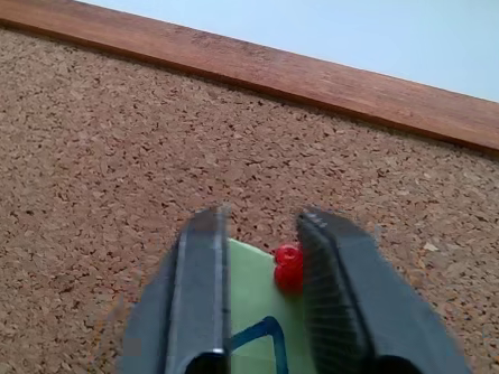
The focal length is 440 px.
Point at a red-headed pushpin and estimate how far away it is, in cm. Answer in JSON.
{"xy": [287, 267], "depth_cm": 9.9}
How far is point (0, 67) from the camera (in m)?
0.144
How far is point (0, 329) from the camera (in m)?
0.100
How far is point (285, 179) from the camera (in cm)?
11.9
